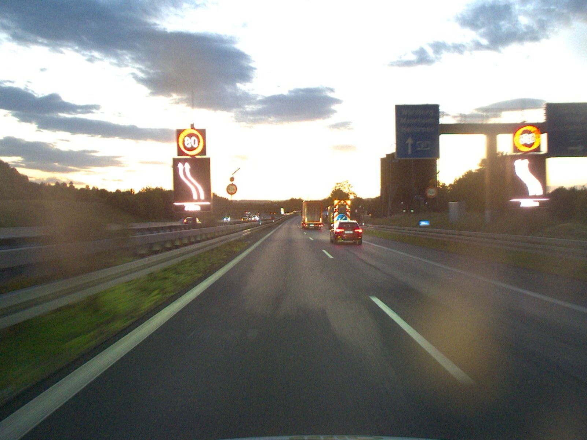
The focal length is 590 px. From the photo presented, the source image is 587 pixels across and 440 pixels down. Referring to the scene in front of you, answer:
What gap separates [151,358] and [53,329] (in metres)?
1.75

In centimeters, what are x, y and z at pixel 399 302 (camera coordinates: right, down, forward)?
(201, 149, 1122)

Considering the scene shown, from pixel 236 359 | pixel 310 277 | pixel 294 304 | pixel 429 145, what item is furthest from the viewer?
pixel 429 145

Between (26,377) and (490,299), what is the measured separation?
8854 millimetres

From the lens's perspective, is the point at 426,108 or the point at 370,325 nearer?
the point at 370,325

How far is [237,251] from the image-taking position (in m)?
27.3

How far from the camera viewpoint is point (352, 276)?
53.3 feet

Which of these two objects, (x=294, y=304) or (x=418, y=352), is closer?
(x=418, y=352)

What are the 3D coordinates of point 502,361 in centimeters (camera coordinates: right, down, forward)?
(228, 147, 643)

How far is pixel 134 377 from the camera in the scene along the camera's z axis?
5.80 meters

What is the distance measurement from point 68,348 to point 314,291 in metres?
6.67

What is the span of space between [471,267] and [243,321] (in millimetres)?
12423

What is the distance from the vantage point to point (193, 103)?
28.2 meters

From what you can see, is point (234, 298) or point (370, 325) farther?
point (234, 298)

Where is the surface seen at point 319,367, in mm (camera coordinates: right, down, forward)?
(272, 1469, 6187)

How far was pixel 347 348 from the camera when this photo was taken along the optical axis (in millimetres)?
7110

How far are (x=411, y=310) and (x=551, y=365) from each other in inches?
161

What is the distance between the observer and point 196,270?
53.6 feet

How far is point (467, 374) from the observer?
19.4ft

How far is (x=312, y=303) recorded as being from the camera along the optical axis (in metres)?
11.0

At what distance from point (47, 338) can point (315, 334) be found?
3358 millimetres

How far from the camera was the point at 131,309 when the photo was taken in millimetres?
9861

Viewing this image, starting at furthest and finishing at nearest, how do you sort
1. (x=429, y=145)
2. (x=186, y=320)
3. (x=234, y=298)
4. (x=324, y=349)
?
(x=429, y=145)
(x=234, y=298)
(x=186, y=320)
(x=324, y=349)
